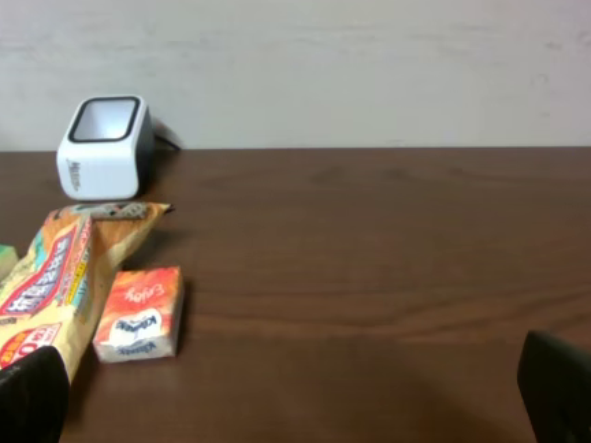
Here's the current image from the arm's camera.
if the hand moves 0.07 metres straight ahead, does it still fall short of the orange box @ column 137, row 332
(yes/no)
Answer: Yes
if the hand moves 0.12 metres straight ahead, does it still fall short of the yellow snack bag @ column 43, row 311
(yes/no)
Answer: Yes
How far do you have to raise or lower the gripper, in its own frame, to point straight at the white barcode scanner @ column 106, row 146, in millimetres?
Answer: 57 millimetres down
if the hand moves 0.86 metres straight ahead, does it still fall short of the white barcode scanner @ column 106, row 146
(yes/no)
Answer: No
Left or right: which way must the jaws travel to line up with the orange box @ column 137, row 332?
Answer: Left
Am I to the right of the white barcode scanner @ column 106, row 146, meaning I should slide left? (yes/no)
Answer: Yes
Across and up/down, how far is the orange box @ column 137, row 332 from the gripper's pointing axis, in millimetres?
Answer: 98 millimetres to the left and 119 millimetres down
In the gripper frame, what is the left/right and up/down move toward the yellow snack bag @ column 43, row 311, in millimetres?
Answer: 162 millimetres to the left and 108 millimetres down
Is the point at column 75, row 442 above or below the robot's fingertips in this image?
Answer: Below
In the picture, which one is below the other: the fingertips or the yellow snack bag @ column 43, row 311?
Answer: The fingertips
